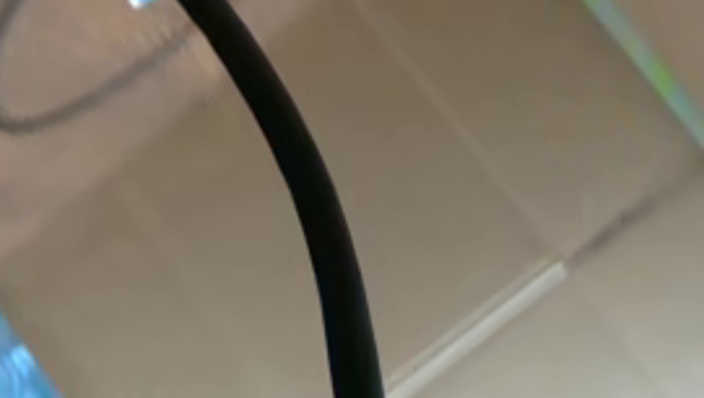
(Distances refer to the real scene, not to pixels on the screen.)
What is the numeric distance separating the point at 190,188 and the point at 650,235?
0.556 meters

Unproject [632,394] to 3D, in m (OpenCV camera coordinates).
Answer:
(0.330, 0.228, 0.992)

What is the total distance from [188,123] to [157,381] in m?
0.327

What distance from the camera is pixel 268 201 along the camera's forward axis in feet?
3.428

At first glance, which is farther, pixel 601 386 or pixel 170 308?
pixel 170 308

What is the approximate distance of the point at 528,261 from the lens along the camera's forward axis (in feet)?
3.288

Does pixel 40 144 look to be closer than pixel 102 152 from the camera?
Yes

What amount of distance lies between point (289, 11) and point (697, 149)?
0.499 metres

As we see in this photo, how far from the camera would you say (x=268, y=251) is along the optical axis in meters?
1.050

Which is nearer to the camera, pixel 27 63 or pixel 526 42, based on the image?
pixel 27 63

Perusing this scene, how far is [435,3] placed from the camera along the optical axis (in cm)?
99.6

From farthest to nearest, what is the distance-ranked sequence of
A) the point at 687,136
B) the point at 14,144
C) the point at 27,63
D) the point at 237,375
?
the point at 237,375 > the point at 687,136 > the point at 14,144 > the point at 27,63

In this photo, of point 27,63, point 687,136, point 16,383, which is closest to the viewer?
point 27,63

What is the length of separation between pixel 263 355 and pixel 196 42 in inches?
16.02

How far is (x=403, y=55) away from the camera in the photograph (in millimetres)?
1006

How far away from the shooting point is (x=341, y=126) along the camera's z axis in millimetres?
1022

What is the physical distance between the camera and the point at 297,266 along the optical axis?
1047mm

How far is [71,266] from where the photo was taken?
108.2 centimetres

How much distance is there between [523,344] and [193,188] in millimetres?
444

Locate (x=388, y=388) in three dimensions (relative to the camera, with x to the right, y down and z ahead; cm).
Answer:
(4.5, 22.9, 103.5)

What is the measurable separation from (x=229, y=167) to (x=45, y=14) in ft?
1.494

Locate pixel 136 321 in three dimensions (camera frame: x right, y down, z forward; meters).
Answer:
(-0.271, 0.153, 1.079)

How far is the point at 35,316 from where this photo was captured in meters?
1.093
